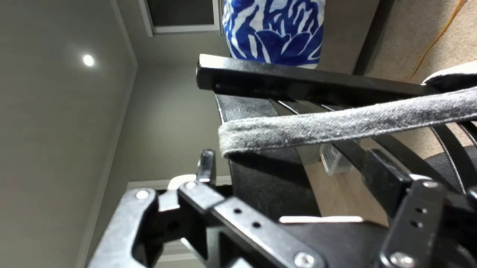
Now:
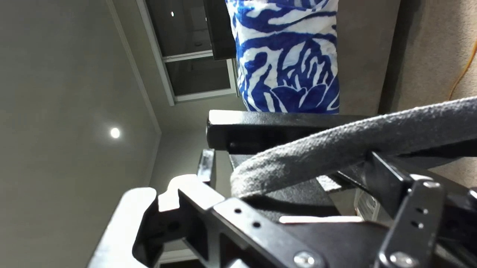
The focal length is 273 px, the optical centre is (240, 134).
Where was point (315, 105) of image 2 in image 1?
[297, 54]
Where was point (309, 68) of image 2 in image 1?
[296, 14]
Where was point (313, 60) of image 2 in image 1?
[301, 6]
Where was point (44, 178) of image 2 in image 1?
[14, 102]
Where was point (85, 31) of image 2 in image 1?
out of view
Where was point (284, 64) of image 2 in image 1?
[272, 6]
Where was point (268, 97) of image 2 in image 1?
[252, 40]
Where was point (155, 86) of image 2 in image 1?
[132, 13]
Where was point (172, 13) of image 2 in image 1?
out of view
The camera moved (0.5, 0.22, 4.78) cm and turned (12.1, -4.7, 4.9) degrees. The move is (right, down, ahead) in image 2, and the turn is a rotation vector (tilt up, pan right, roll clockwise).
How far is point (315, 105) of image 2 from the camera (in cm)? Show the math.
In image 1: (297, 54)
Lens distortion: small
With the camera's turn undone = (297, 54) rotated by (-12.1, 4.7, -4.9) degrees = (314, 107)
Disparity in y = 107 - 105 = 2 px, too small to triangulate
Estimated depth: about 120.6 cm
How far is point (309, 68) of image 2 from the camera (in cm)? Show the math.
In image 1: (296, 14)
Lens distortion: small
With the camera's turn undone = (296, 14) rotated by (-12.1, 4.7, -4.9) degrees = (308, 71)
Disparity in y = 71 - 68 = 3 px, too small to triangulate
Estimated depth: about 112.4 cm
